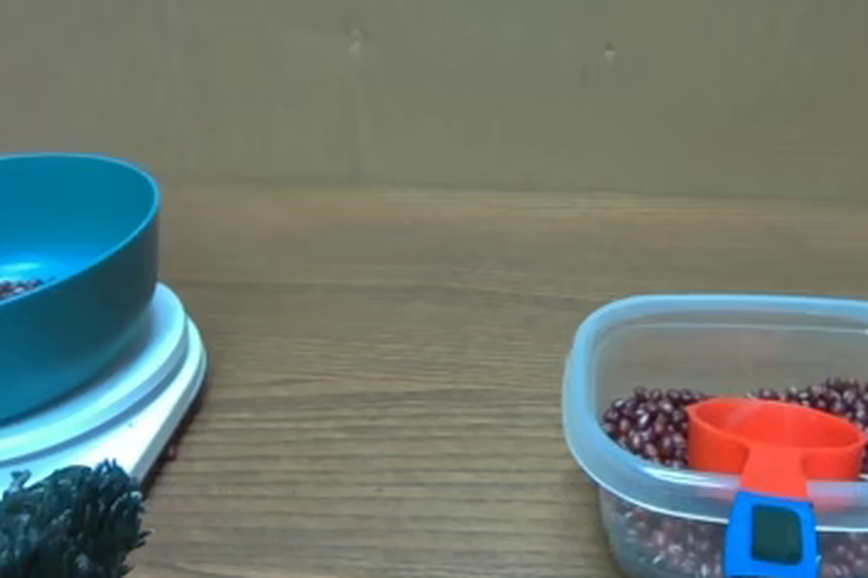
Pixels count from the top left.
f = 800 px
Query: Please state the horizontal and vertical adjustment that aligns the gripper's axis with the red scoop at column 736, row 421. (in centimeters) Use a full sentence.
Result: To center the red scoop at column 736, row 421 on the tool axis, the gripper moves 8.0 centimeters right and 12.6 centimeters down.
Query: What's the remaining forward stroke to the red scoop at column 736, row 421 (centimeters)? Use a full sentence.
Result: The remaining forward travel before the fingers are even with the red scoop at column 736, row 421 is 17.3 centimeters.
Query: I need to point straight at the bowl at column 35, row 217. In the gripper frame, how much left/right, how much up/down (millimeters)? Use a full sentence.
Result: The alignment correction needed for the bowl at column 35, row 217 in the gripper's own frame is 261 millimeters left and 103 millimeters down.
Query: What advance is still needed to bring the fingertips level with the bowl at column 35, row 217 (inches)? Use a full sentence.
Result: The axial distance from the jaws to the bowl at column 35, row 217 is 12.1 inches.
